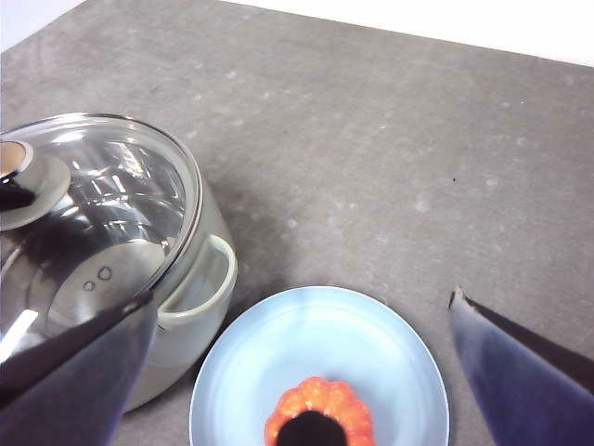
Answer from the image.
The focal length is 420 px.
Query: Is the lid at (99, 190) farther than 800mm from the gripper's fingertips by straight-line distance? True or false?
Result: false
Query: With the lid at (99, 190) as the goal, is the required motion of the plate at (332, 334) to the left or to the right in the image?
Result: left
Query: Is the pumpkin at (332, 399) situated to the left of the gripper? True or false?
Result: false
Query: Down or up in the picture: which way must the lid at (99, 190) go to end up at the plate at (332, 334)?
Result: down
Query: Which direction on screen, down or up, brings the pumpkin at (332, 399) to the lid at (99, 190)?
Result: up
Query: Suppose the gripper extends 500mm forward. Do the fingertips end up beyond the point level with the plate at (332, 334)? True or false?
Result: true
